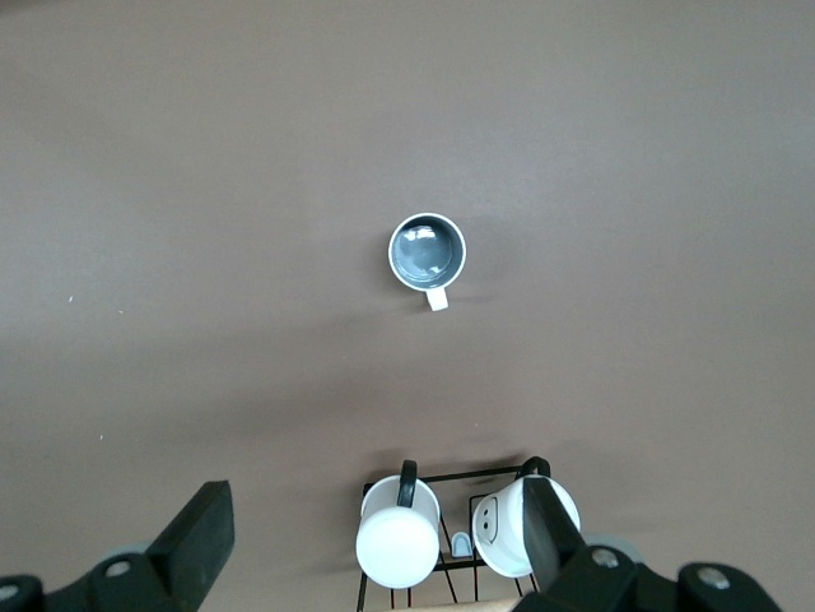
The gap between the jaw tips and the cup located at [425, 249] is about 448mm.
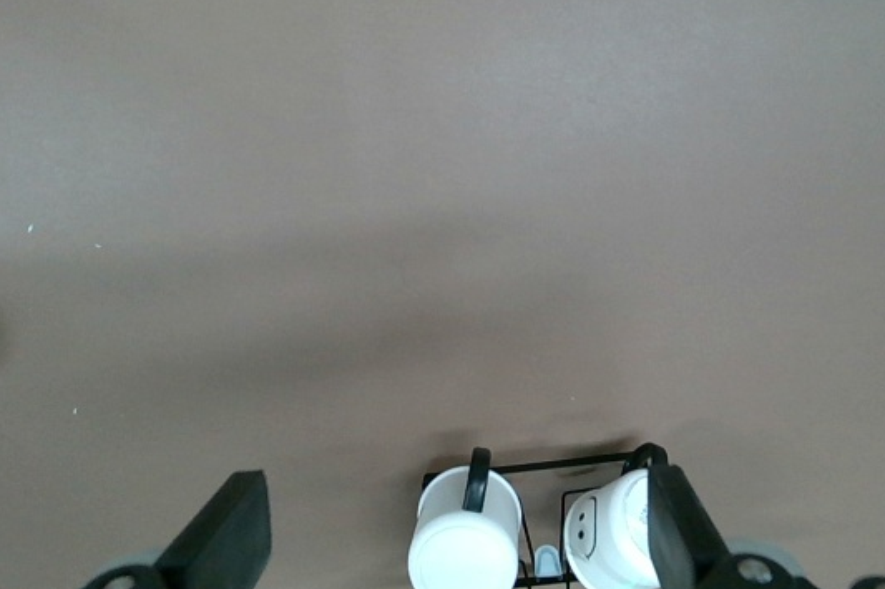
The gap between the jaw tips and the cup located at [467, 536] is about 374mm.
